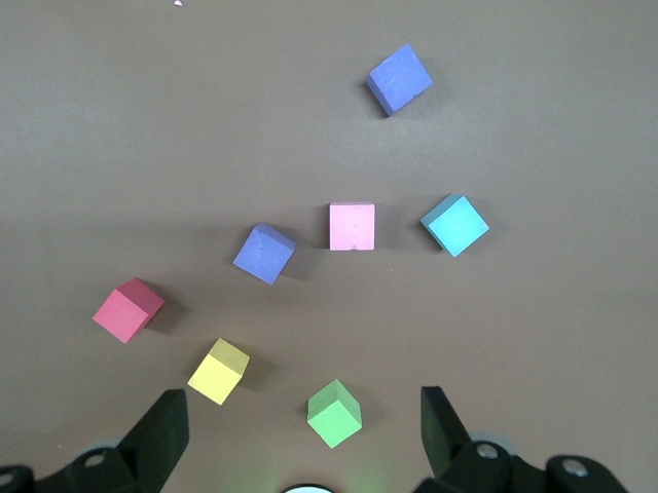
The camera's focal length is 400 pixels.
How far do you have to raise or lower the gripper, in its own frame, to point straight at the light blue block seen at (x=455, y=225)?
Up 0.047 meters
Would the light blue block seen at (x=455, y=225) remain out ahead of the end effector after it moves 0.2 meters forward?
Yep
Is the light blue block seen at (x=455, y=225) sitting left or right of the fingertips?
Right
